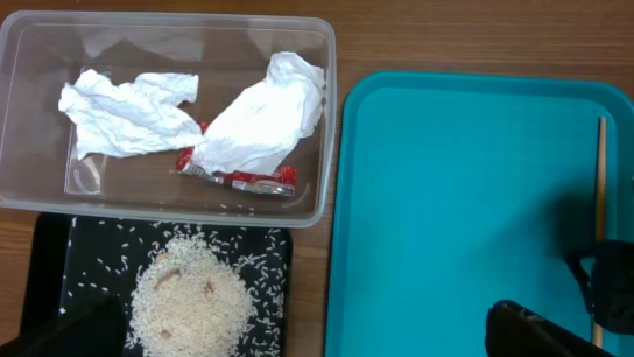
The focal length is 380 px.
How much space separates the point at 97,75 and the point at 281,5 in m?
0.229

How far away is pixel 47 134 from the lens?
403mm

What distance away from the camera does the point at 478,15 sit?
0.432m

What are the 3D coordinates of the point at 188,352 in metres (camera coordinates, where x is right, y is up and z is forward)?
(-0.137, -0.185, 0.396)

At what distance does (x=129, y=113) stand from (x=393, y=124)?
0.289 metres

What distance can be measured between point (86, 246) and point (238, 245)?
0.568ft

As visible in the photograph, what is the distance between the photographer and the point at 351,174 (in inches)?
16.17

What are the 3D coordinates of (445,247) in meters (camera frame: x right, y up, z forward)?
(0.134, -0.073, 0.398)

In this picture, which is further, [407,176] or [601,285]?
[407,176]

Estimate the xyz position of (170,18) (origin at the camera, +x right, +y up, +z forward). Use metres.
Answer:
(-0.135, 0.148, 0.346)

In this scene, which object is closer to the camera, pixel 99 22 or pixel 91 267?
pixel 99 22

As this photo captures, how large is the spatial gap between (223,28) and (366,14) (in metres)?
0.178

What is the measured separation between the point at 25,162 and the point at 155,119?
0.135m

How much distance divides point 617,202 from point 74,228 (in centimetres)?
58.7

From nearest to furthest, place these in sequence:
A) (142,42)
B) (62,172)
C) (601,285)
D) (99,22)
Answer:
(601,285), (99,22), (142,42), (62,172)

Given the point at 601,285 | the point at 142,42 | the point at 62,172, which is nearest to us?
the point at 601,285

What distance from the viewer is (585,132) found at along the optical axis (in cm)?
40.5

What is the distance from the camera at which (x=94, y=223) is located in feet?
1.376

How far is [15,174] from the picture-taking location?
364mm

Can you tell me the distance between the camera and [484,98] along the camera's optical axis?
1.361ft

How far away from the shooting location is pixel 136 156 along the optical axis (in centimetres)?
42.8

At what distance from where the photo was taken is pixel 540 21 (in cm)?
42.8

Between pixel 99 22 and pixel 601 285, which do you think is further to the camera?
pixel 99 22
